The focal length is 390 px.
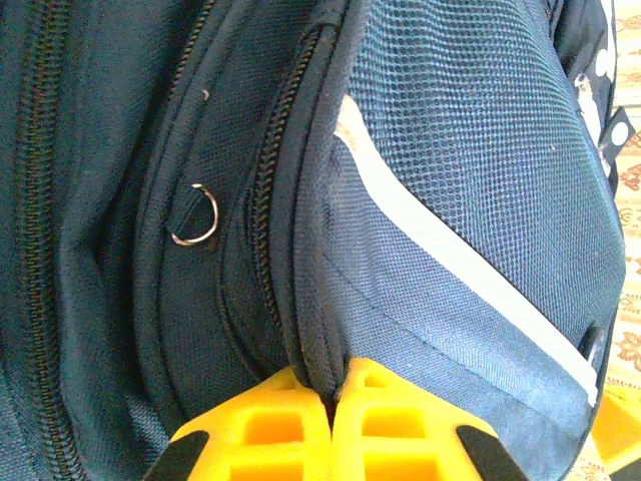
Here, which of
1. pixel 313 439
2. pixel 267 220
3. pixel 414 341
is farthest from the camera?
pixel 414 341

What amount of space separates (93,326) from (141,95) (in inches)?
2.22

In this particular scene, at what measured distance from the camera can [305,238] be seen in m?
0.080

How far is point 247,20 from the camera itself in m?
0.088

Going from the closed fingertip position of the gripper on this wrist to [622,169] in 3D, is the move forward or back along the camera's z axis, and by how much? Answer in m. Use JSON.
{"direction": "forward", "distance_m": 0.578}

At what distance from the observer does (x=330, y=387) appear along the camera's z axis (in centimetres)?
7.7

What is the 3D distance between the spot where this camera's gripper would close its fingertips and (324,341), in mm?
18

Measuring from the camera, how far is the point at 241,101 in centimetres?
9.0

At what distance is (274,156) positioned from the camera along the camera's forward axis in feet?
0.270

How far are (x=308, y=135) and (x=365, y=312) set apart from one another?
0.045 meters

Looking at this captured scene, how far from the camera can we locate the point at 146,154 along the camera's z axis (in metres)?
0.094

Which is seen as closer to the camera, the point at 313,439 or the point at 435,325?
the point at 313,439

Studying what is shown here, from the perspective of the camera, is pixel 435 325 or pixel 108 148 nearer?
pixel 108 148

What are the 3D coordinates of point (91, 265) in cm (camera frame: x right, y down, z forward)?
(-5.6, 0.6, 9.4)

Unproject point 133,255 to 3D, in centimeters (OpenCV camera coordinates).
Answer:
(-4.7, 0.3, 9.6)

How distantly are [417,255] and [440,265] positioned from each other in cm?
1.0

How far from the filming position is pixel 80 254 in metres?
0.093

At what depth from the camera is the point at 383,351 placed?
10.3cm

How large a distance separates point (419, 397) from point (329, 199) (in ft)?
0.143

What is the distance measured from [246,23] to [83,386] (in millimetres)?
94

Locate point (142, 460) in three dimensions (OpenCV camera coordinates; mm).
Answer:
(-48, 59, 103)

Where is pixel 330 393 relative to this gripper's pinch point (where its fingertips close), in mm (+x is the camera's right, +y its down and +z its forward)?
(-1, -5, -18)

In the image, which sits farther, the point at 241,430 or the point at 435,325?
the point at 435,325

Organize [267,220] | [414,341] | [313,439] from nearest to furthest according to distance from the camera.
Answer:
[313,439], [267,220], [414,341]

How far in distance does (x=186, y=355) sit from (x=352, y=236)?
51mm

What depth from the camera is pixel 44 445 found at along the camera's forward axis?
0.091 m

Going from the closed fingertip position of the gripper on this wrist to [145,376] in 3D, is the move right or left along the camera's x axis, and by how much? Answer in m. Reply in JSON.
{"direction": "left", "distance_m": 0.047}
